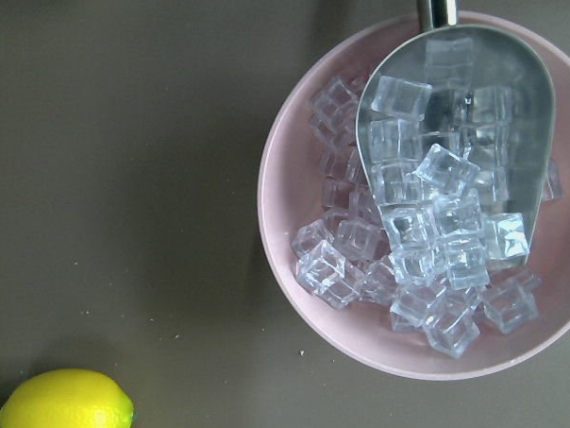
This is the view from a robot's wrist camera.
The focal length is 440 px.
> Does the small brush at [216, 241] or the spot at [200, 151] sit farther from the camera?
No small brush in this image.
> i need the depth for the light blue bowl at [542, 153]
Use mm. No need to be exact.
Not visible.
> Locate a pink bowl with one point.
[282, 229]
> How far does the spot at [159, 404] sit from the spot at [256, 81]? Use mm. No need to be exact.
269 mm.
